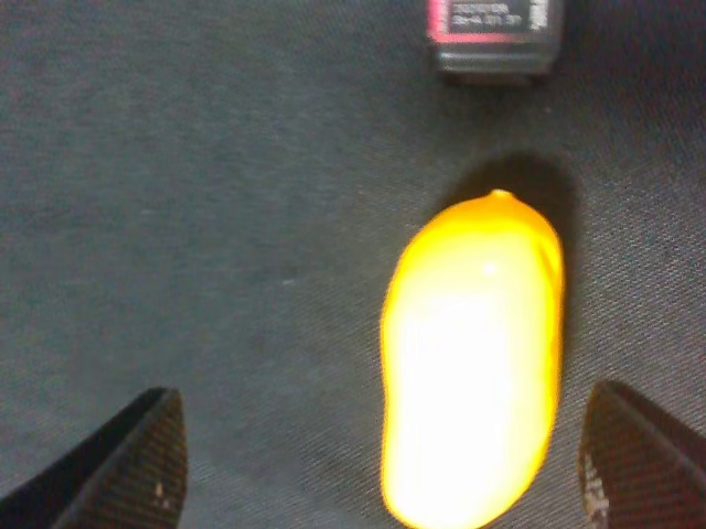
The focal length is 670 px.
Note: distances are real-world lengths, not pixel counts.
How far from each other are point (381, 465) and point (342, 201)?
11.5cm

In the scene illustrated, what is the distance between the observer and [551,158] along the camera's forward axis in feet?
0.861

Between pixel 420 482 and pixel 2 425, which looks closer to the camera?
pixel 420 482

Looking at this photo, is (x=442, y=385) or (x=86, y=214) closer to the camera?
(x=442, y=385)

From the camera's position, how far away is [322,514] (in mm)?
292

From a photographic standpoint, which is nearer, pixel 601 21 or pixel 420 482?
pixel 420 482

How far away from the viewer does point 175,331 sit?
288 millimetres

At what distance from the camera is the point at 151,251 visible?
0.285 metres

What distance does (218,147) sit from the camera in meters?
0.276

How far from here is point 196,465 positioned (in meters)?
0.294

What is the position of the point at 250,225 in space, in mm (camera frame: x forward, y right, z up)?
(279, -45, 18)

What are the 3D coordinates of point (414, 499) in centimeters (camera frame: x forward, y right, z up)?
(23.3, 1.9, -8.0)

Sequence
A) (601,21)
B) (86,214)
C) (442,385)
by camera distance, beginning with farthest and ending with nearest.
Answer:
(86,214), (601,21), (442,385)

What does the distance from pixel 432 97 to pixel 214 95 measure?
8.8 cm

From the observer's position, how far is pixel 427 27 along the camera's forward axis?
10.40 inches

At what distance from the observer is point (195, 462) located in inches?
11.55

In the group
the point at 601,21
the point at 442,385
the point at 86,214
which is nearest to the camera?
the point at 442,385

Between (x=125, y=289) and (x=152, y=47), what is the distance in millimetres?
101

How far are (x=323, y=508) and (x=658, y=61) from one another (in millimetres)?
226

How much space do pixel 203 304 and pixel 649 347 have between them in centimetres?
18.3

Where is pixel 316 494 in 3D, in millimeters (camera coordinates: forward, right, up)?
(291, -19, -98)

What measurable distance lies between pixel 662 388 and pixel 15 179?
11.08 inches

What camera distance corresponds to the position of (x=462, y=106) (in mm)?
265
